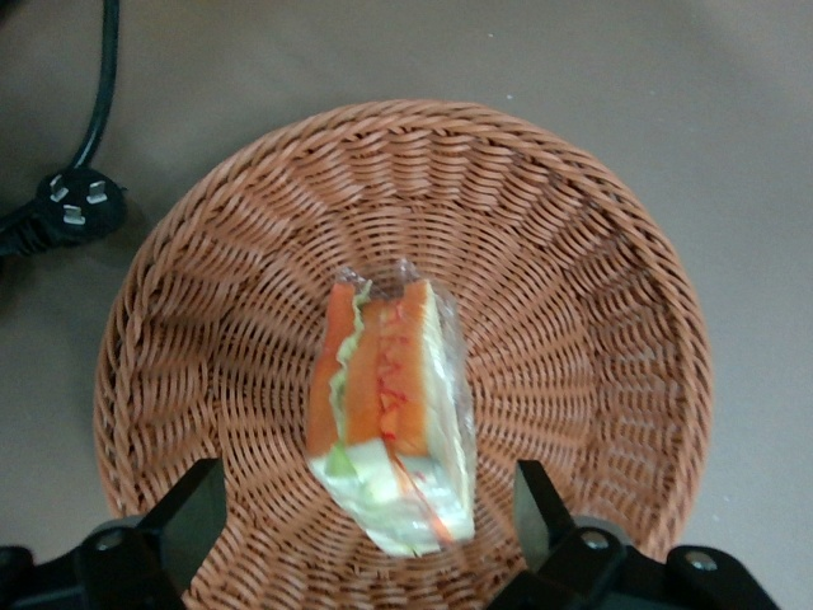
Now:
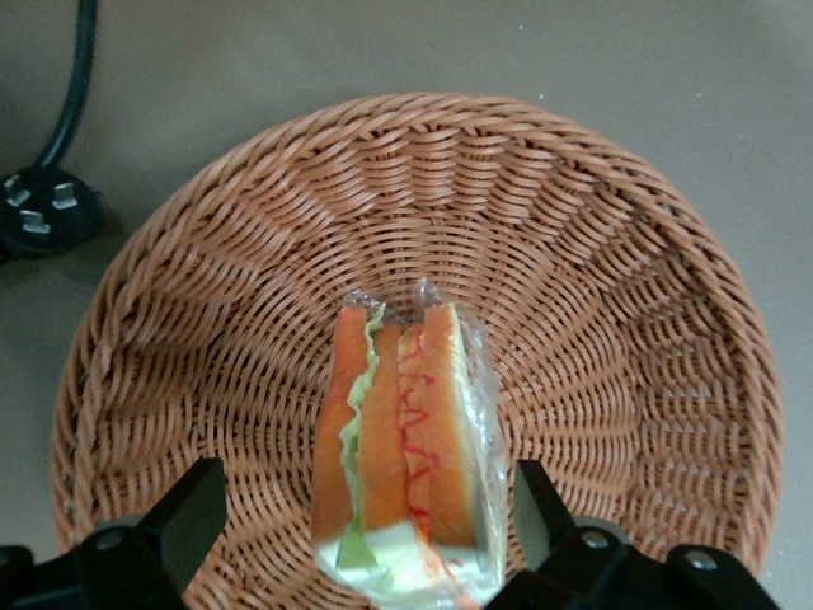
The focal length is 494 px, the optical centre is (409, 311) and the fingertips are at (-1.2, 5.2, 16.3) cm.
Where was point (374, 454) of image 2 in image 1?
[356, 395]
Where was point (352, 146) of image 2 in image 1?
[340, 147]
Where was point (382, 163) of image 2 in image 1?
[367, 160]
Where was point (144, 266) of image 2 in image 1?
[167, 250]
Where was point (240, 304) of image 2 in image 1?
[247, 283]
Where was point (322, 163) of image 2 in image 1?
[314, 161]
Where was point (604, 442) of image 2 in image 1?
[565, 401]
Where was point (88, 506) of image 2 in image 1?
[125, 450]
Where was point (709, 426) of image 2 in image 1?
[653, 384]
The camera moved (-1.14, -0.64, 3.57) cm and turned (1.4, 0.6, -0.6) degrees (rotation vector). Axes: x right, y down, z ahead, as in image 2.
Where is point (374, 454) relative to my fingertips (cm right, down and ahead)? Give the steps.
Match in image 1: (356, 395)
Lens distortion: small
Without the rotation = (356, 395) rotated by (-1.4, -0.6, 0.6) degrees = (350, 407)
Parallax in y = 407 - 454 = -47 px
Pixels from centre = 407 - 311 = 96 px
Depth = (focal length * move down - pixels from centre * move ahead) / parallax = (494 * (-0.64) - 96 * 3.57) / (-47) = (-316.16 - 342.72) / (-47) = -658.88 / (-47) = 14.0 cm
Right of the camera = (x - centre x) * depth / focal length = (374 - 409) * 14.0 / 494 = -1.0 cm
Down from the camera = (y - centre y) * depth / focal length = (454 - 311) * 14.0 / 494 = 4.1 cm
Offset = (right, down, depth) - fingertips = (-1.0, 4.1, 14.0) - (-1.2, 5.2, 16.3) = (0.2, -1.1, -2.3) cm
Is that point where the fingertips would close? maybe
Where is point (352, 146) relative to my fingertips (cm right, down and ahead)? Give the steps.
Match in image 1: (340, 147)
Lens distortion: small
Without the rotation = (340, 147) rotated by (-1.4, -0.6, 0.6) degrees = (337, 159)
Parallax in x = 337 - 352 = -15 px
Pixels from centre = 337 - 409 = -72 px
Depth = (focal length * move right - pixels from centre * move ahead) / parallax = (494 * (-1.14) - (-72) * 3.57) / (-15) = (-563.16 - (-257.04)) / (-15) = -306.12 / (-15) = 20.4 cm
Right of the camera = (x - centre x) * depth / focal length = (352 - 409) * 20.4 / 494 = -2.4 cm
Down from the camera = (y - centre y) * depth / focal length = (146 - 311) * 20.4 / 494 = -6.8 cm
Offset = (right, down, depth) - fingertips = (-2.4, -6.8, 20.4) - (-1.2, 5.2, 16.3) = (-1.2, -12.0, 4.1) cm
Is that point where the fingertips would close? no
